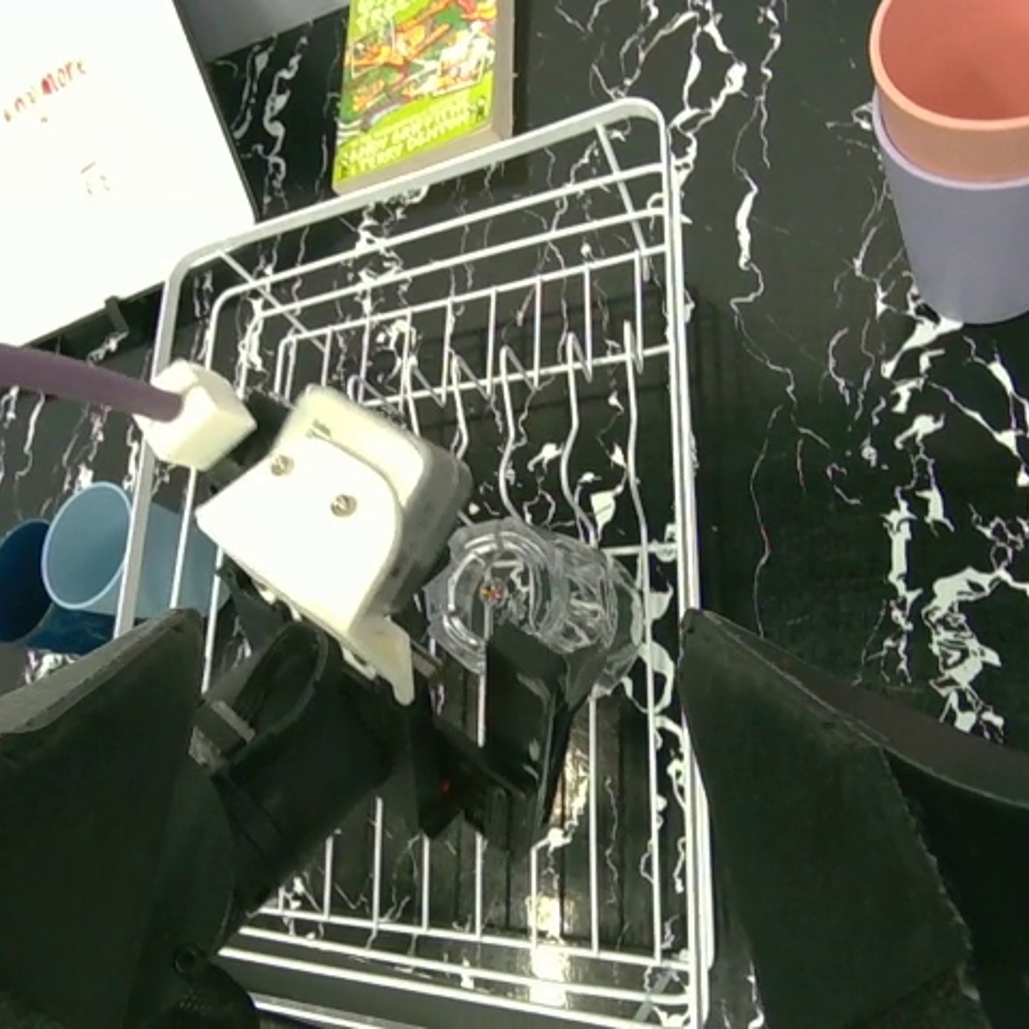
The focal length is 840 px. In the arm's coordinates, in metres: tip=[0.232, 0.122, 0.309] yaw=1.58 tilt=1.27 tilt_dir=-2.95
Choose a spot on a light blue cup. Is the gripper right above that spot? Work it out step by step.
Light blue cup: pixel (88, 530)
Where the gripper would land: (751, 754)
Gap right in the picture ≈ -0.368 m
Gap up in the picture ≈ 0.146 m
Picture right, in the arm's axes = (cos(yaw), sin(yaw)) = (cos(1.58), sin(1.58)) = (-0.009, 1.000)
Picture up, in the arm's axes = (-sin(yaw), cos(yaw)) = (-1.000, -0.009)
Move = gap right × picture right + gap up × picture up = -0.368 × (-0.009, 1.000) + 0.146 × (-1.000, -0.009) = (-0.143, -0.369) m
Target = tip + move = (0.232, 0.122) + (-0.143, -0.369) = (0.089, -0.247) m
Length of the move = √((-0.143)² + (-0.369)²) = 0.396 m
Lined up (within 0.02 m)? 0.396 ≥ 0.02, so no
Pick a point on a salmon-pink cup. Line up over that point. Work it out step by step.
Salmon-pink cup: pixel (1000, 91)
Where the gripper would land: (751, 754)
Gap right in the picture ≈ 0.143 m
Gap up in the picture ≈ 0.239 m
Picture right, in the arm's axes = (cos(yaw), sin(yaw)) = (cos(1.58), sin(1.58)) = (-0.009, 1.000)
Picture up, in the arm's axes = (-sin(yaw), cos(yaw)) = (-1.000, -0.009)
Move = gap right × picture right + gap up × picture up = 0.143 × (-0.009, 1.000) + 0.239 × (-1.000, -0.009) = (-0.240, 0.141) m
Target = tip + move = (0.232, 0.122) + (-0.240, 0.141) = (-0.008, 0.263) m
Length of the move = √((-0.240)² + 0.141²) = 0.278 m
Lined up before the move (within 0.02 m)? 0.278 ≥ 0.02, so no
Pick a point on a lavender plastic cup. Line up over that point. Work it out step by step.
Lavender plastic cup: pixel (989, 245)
Where the gripper would land: (751, 754)
Gap right in the picture ≈ 0.129 m
Gap up in the picture ≈ 0.181 m
Picture right, in the arm's axes = (cos(yaw), sin(yaw)) = (cos(1.58), sin(1.58)) = (-0.009, 1.000)
Picture up, in the arm's axes = (-sin(yaw), cos(yaw)) = (-1.000, -0.009)
Move = gap right × picture right + gap up × picture up = 0.129 × (-0.009, 1.000) + 0.181 × (-1.000, -0.009) = (-0.182, 0.127) m
Target = tip + move = (0.232, 0.122) + (-0.182, 0.127) = (0.050, 0.249) m
Length of the move = √((-0.182)² + 0.127²) = 0.222 m
Lined up before the move (within 0.02 m)? 0.222 ≥ 0.02, so no
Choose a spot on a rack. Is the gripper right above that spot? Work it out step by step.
Rack: pixel (489, 309)
Where the gripper would land: (751, 754)
Gap right in the picture ≈ -0.123 m
Gap up in the picture ≈ 0.279 m
Picture right, in the arm's axes = (cos(yaw), sin(yaw)) = (cos(1.58), sin(1.58)) = (-0.009, 1.000)
Picture up, in the arm's axes = (-sin(yaw), cos(yaw)) = (-1.000, -0.009)
Move = gap right × picture right + gap up × picture up = -0.123 × (-0.009, 1.000) + 0.279 × (-1.000, -0.009) = (-0.278, -0.126) m
Target = tip + move = (0.232, 0.122) + (-0.278, -0.126) = (-0.046, -0.004) m
Length of the move = √((-0.278)² + (-0.126)²) = 0.305 m
Lined up (within 0.02 m)? 0.305 ≥ 0.02, so no
